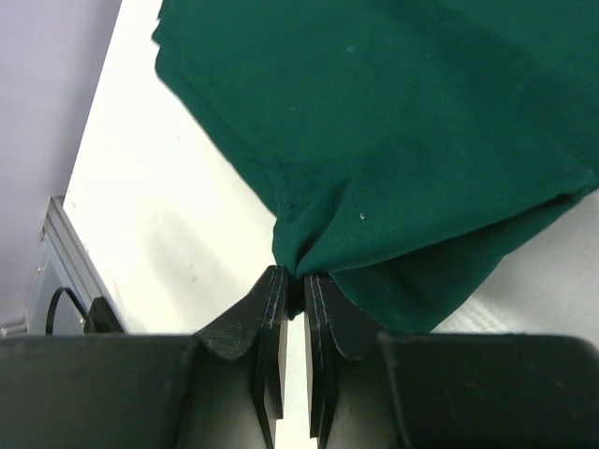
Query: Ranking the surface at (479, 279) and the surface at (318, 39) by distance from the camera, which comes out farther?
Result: The surface at (318, 39)
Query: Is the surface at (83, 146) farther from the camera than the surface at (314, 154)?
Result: Yes
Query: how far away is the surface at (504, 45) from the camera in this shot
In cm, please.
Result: 18.4 cm
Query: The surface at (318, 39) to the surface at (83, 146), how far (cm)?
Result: 38.8 cm
